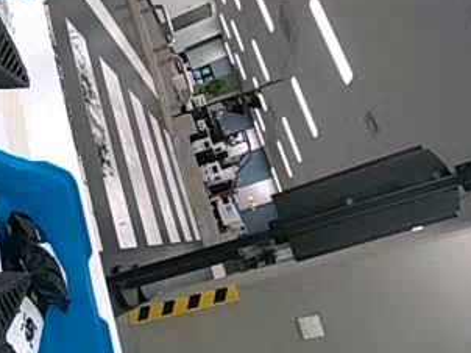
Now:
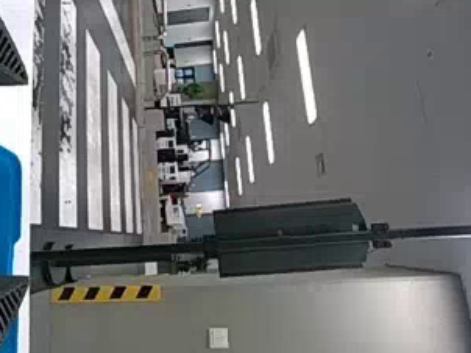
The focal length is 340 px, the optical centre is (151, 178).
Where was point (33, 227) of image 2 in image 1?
[98, 253]
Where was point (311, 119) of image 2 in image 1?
[347, 79]
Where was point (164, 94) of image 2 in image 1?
[188, 98]
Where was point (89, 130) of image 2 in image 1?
[126, 150]
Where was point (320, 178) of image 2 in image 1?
[375, 138]
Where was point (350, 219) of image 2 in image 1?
[427, 167]
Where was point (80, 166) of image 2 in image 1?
[126, 186]
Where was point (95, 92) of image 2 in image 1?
[122, 113]
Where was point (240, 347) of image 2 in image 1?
[336, 332]
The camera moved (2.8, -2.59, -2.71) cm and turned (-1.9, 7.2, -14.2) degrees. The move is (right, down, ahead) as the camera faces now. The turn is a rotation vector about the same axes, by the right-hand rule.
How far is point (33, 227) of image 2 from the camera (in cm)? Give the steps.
Same point in image 1: (98, 253)
Lens distortion: small
Corrected for the turn = (98, 253) rotated by (1.9, -7.2, 14.2) degrees = (38, 223)
Disparity in x = 38 − 33 = 5 px, too small to triangulate
Depth ≈ 227.1 cm
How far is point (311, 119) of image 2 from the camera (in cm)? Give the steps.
Same point in image 1: (347, 79)
Lens distortion: small
Corrected for the turn = (347, 79) rotated by (1.9, -7.2, 14.2) degrees = (313, 117)
Disparity in x = 313 − 311 = 2 px, too small to triangulate
Depth ≈ 439.7 cm
